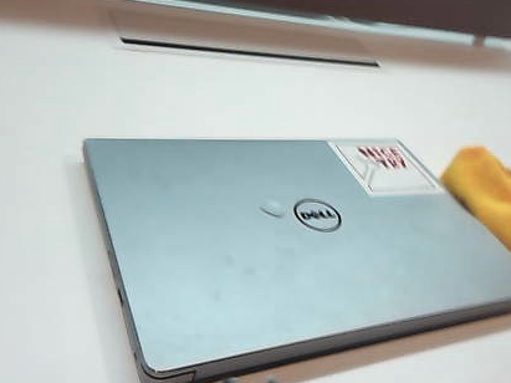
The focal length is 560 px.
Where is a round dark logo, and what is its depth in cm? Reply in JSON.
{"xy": [317, 214], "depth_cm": 45.6}
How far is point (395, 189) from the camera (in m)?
0.525
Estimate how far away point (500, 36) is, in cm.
109.1
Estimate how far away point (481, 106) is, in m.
0.824
